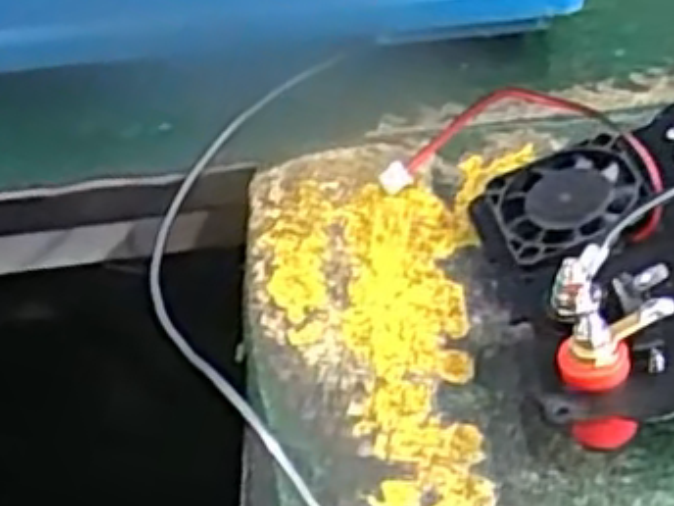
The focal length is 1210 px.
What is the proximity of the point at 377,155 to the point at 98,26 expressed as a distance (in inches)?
4.80

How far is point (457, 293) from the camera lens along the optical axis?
13.15 inches

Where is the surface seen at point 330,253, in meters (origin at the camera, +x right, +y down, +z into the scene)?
(-0.002, 0.000, 0.354)

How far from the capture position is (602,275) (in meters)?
0.288

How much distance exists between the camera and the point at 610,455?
282mm

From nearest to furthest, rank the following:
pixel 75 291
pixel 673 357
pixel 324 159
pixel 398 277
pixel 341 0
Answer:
pixel 673 357
pixel 398 277
pixel 324 159
pixel 341 0
pixel 75 291

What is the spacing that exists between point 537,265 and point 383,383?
0.168ft

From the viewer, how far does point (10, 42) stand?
0.439 m

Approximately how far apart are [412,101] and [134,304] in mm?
929

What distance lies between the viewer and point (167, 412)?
1.333 meters

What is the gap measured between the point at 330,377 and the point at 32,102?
19.3 centimetres

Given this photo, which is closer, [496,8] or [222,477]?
[496,8]

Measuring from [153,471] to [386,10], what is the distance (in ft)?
3.288

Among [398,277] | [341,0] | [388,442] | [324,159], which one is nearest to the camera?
[388,442]

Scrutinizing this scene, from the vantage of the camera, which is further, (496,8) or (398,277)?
(496,8)

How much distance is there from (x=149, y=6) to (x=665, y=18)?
18.8 centimetres

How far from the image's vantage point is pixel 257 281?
349 mm

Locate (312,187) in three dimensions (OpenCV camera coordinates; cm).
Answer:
(-0.8, -2.1, 38.0)

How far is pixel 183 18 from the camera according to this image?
0.442 metres

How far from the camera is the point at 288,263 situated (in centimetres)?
35.4

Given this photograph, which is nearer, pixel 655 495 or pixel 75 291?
pixel 655 495

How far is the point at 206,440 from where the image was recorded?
4.375 ft

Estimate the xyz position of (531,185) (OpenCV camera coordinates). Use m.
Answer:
(0.055, -0.019, 0.342)
